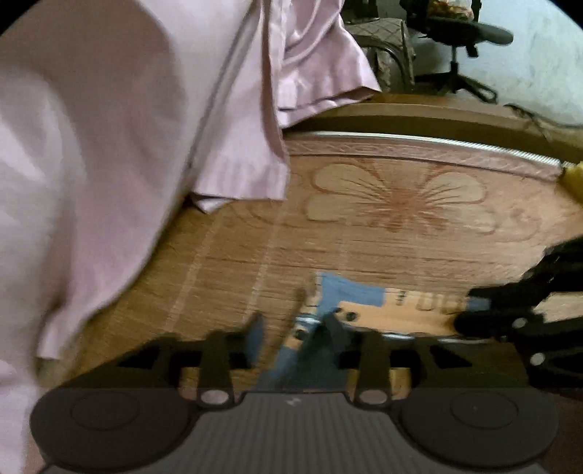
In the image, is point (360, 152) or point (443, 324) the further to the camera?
point (360, 152)

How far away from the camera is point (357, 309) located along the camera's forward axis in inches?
7.20

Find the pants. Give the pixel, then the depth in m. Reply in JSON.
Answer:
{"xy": [349, 295], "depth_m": 0.189}

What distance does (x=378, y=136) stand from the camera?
1.049 feet

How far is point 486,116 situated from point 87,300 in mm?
542

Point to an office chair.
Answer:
(463, 37)

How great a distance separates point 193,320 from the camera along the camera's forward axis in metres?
0.211

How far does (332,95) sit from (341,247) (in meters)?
0.225

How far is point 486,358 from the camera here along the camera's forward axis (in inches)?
5.75

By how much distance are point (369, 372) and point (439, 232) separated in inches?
7.43

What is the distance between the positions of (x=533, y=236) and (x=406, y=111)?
224mm

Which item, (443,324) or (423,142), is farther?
(423,142)

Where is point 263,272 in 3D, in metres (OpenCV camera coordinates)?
(-0.032, 0.016, 0.228)

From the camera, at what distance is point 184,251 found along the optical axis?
263 mm

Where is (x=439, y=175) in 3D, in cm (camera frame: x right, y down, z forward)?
(15.1, -8.5, 26.2)

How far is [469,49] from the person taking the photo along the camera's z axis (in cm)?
81.6

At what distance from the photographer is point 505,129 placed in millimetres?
261

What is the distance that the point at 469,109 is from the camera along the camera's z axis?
0.930ft
